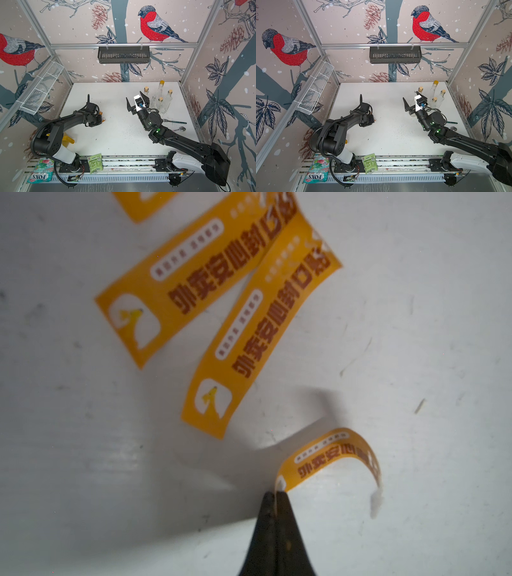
the white table at (466, 358) depth from viewpoint - 4 in
the spot at (243, 248) depth (from camera) - 3 in
the spot at (160, 552) depth estimate - 4 in
range to the curled orange label at (334, 454) - 4 in
estimated 3D distance, the curled orange label at (334, 454) to the white table at (466, 358) - 3 in
Euclidean the spot at (242, 546)–the spot at (243, 248) - 4 in
camera depth of the spot at (384, 536) - 5 in
the spot at (365, 474) distance from viewpoint - 4 in
